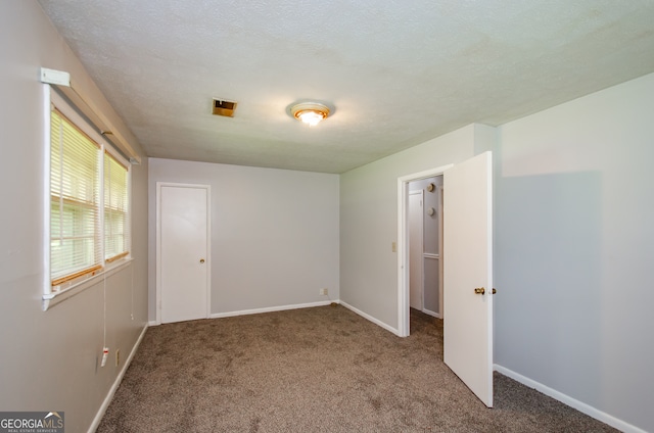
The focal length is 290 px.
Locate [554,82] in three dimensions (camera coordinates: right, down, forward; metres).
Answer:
(1.51, -0.89, 1.93)

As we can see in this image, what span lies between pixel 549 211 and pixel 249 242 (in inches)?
150

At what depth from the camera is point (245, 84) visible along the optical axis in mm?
1968

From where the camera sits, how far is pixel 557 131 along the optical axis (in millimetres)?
2338

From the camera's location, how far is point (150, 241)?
4.06m

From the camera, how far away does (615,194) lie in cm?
201

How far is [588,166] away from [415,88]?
1.43m

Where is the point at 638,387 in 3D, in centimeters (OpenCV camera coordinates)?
(202, 111, 188)

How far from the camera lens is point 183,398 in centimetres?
232

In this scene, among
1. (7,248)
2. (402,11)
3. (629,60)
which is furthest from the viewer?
(629,60)

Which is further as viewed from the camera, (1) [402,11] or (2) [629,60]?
(2) [629,60]

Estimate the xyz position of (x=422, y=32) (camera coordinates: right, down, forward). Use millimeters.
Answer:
(472, -911, 1435)

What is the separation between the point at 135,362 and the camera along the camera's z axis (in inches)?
115

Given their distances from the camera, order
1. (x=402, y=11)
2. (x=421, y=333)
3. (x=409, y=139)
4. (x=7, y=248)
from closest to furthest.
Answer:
(x=7, y=248) < (x=402, y=11) < (x=409, y=139) < (x=421, y=333)

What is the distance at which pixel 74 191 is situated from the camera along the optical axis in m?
1.71

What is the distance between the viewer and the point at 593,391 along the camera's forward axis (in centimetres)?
209

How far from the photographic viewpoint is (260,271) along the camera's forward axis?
468 centimetres

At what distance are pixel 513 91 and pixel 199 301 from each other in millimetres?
4476

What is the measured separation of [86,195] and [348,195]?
3618mm

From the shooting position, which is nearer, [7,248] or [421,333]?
[7,248]

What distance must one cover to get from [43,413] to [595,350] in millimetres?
3309

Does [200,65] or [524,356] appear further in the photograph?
[524,356]

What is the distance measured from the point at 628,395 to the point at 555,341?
48 cm
